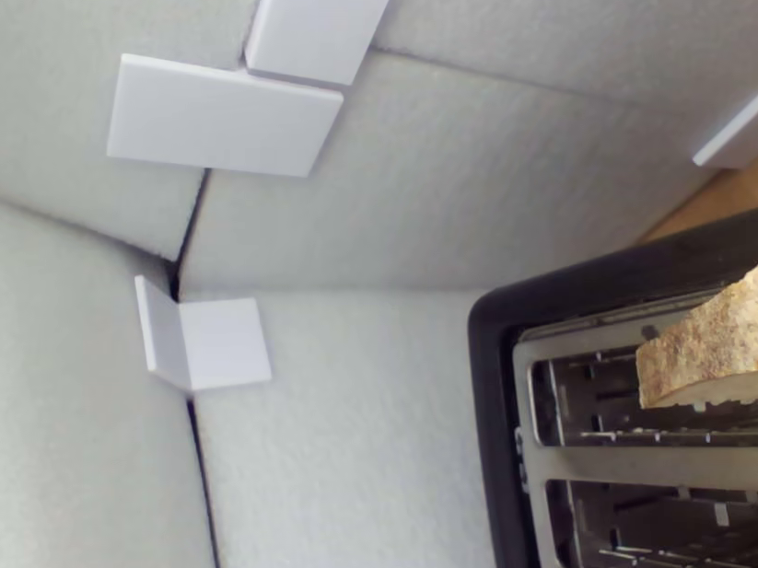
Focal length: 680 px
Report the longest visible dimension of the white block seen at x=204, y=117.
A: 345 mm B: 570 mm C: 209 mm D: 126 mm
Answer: D
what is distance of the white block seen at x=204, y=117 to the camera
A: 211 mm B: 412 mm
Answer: B
